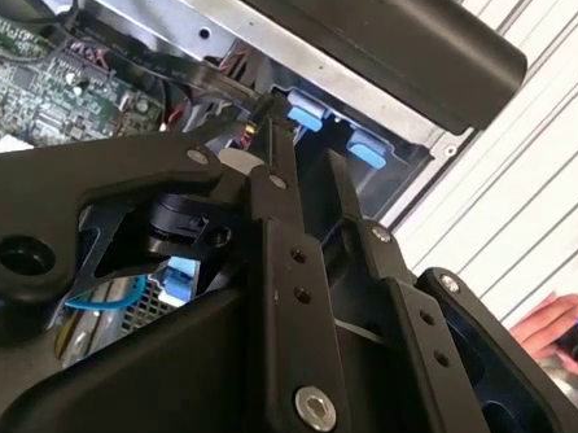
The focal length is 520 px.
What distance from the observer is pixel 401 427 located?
0.265 ft

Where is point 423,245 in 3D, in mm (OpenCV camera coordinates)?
(112, 24, 434)

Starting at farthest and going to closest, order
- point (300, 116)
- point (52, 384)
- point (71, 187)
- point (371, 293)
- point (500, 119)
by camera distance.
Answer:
point (500, 119), point (300, 116), point (371, 293), point (71, 187), point (52, 384)

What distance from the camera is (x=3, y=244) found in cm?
6.8

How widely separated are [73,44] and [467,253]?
0.342m

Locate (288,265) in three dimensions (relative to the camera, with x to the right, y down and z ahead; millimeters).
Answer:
(0, 8, 91)

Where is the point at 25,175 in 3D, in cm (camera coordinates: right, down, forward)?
(-4.2, -0.6, 7.9)

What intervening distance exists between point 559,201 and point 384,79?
30.2 centimetres

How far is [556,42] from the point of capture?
1.109 ft

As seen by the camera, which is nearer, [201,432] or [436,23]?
[201,432]

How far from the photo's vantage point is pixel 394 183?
218mm

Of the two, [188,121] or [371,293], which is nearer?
[371,293]

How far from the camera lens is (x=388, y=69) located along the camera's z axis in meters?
0.176

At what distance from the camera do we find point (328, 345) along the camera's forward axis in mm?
79

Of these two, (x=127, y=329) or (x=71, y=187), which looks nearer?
(x=71, y=187)

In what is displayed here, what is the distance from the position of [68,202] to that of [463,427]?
0.222 feet

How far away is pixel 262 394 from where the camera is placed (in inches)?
2.66

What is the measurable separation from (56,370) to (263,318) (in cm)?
2.9

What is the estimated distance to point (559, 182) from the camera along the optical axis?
1.322ft

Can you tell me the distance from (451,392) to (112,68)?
29.9 centimetres

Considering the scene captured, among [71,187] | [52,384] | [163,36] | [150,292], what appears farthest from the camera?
[150,292]

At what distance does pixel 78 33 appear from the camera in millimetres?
298

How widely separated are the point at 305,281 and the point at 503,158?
345 millimetres
